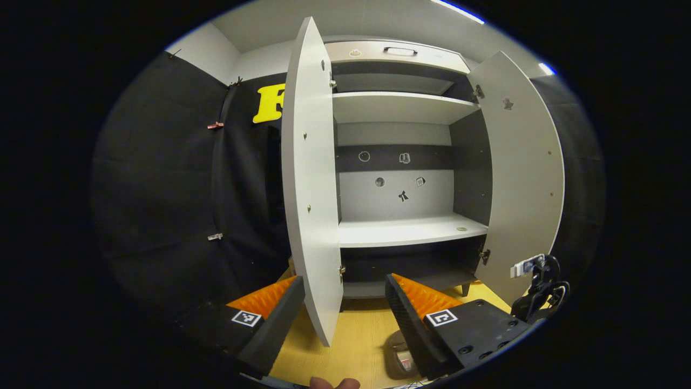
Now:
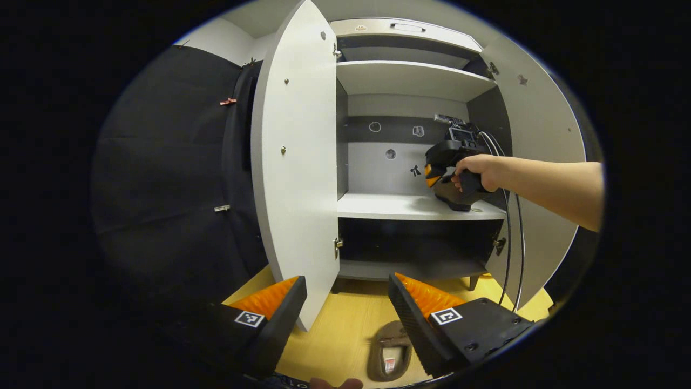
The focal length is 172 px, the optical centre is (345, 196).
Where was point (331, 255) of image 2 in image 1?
[336, 278]
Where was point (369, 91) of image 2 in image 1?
[357, 121]
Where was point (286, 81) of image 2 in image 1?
[304, 137]
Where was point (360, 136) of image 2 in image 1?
[350, 167]
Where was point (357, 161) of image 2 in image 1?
[348, 191]
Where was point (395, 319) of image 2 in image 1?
[400, 329]
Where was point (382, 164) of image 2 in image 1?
[372, 192]
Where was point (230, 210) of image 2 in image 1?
[223, 238]
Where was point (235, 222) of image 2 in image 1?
[229, 250]
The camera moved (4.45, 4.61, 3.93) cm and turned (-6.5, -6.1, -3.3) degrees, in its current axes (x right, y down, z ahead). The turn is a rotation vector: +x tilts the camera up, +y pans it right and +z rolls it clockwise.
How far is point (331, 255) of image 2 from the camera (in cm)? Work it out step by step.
In image 1: (336, 278)
Lens distortion: too large to triangulate
Depth: about 36.0 cm
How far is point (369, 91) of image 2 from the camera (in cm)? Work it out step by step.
In image 1: (357, 121)
Lens distortion: too large to triangulate
Depth: about 53.1 cm
